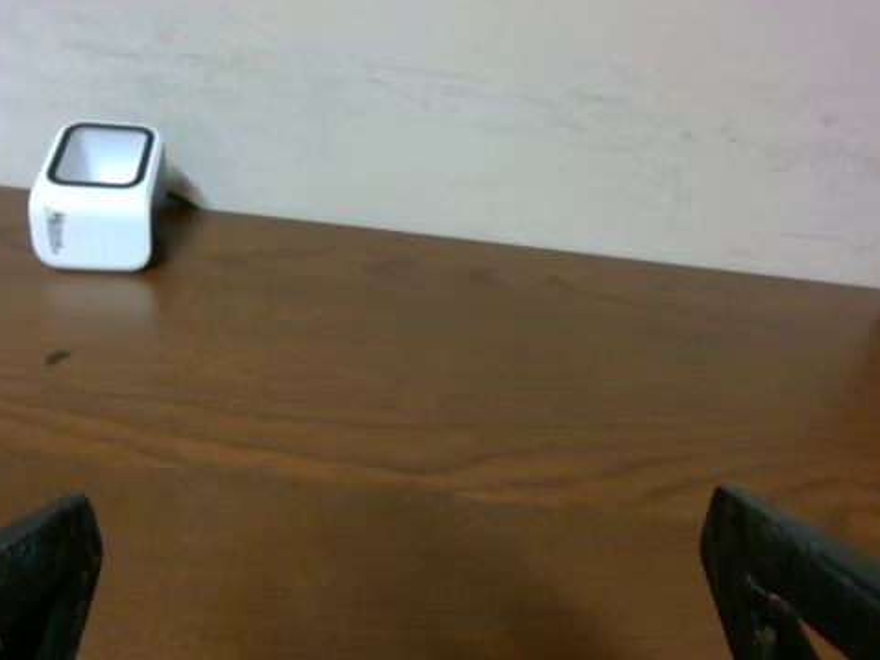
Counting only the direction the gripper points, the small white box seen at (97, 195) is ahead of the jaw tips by 14.8 inches.
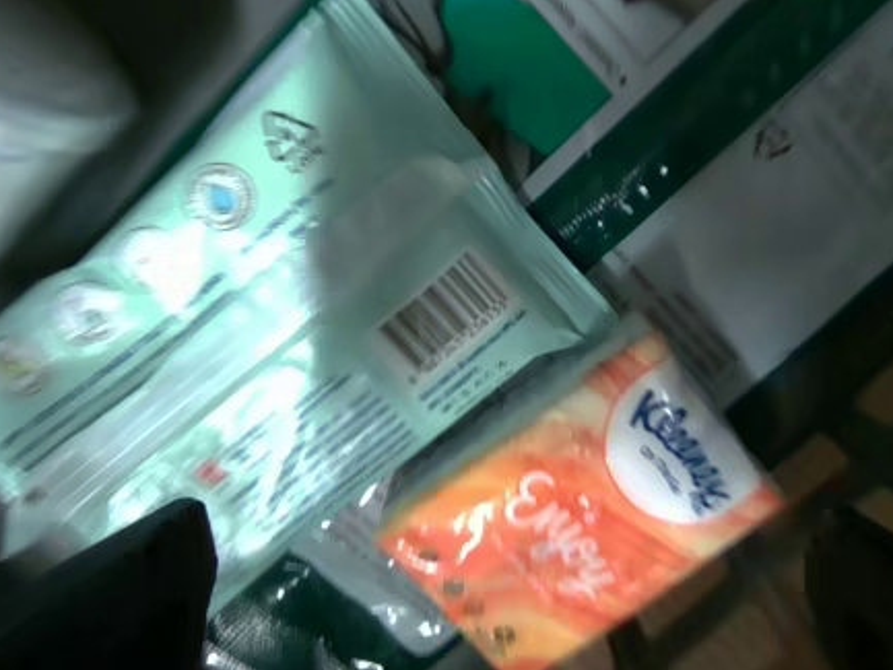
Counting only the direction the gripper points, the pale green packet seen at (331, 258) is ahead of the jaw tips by 2.0 inches.
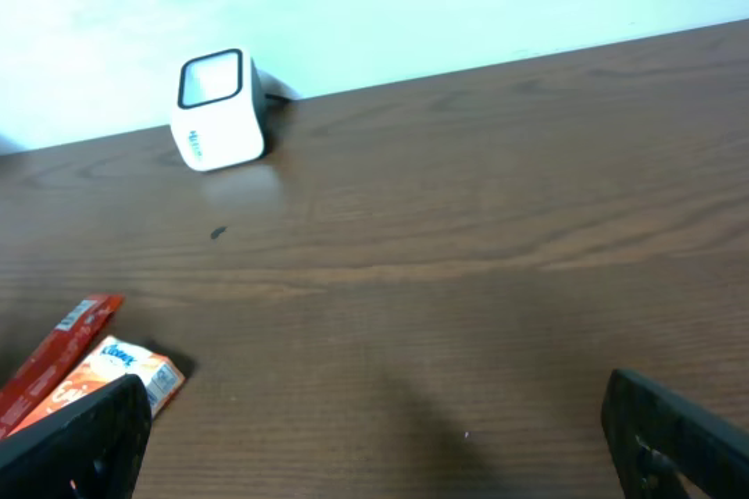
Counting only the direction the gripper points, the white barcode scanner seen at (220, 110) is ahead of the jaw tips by 15.2 inches.
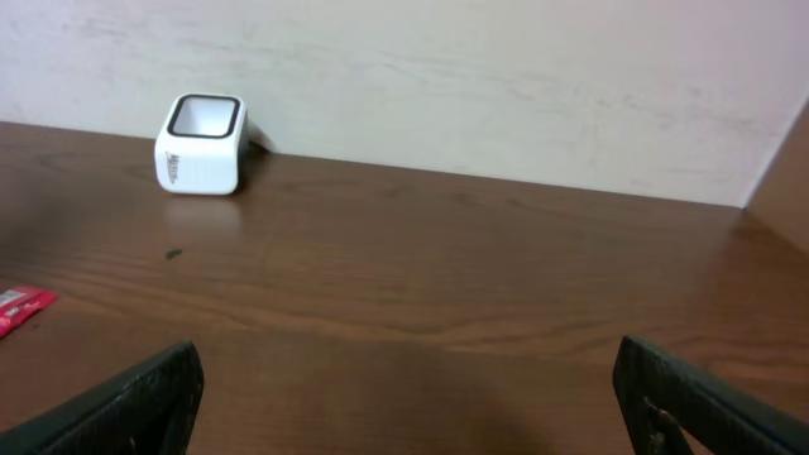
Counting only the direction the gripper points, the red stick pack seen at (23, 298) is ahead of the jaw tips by 7.2 inches.
